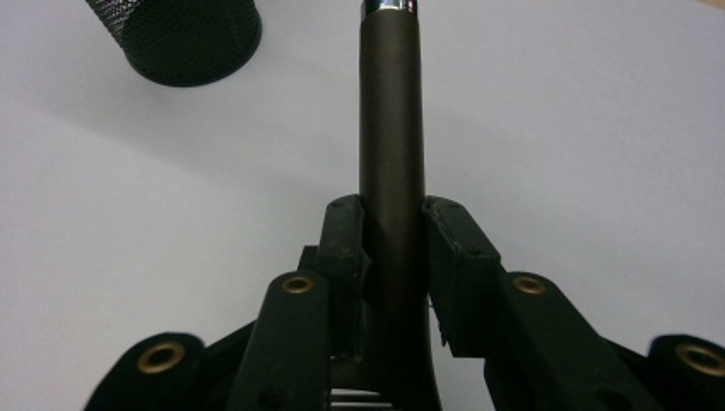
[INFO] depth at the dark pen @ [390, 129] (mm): 84
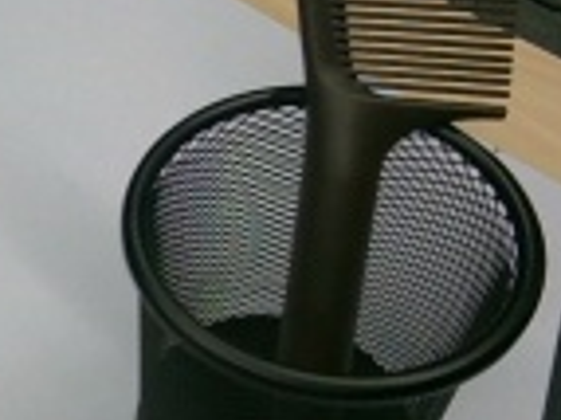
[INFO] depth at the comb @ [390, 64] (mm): 171
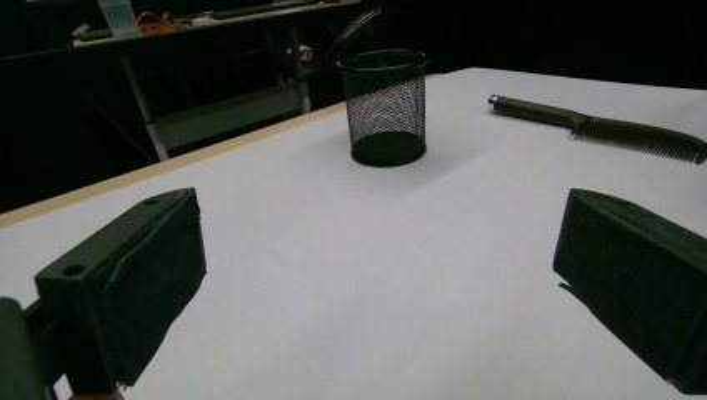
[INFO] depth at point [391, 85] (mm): 332
